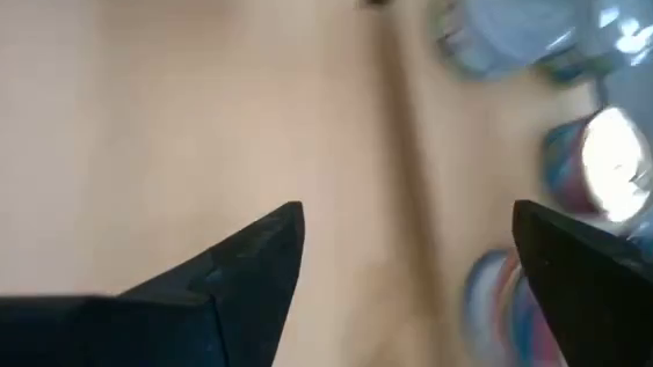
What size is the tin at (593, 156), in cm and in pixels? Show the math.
True size ≈ 8.6 cm
Edges: (579, 119), (619, 223)
Size in pixels = sqrt((619 - 579)^2 + (223 - 119)^2) = 111 px
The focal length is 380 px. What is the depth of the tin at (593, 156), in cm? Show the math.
Depth = focal length * true size / size in pixels = 380 * 8.6 / 111 = 29.4 cm
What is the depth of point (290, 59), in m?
0.282
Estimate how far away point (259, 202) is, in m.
0.259
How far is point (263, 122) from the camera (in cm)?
26.7
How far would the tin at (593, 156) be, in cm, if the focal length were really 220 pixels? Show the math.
Depth = focal length * true size / size in pixels = 220 * 8.6 / 111 = 17.0 cm
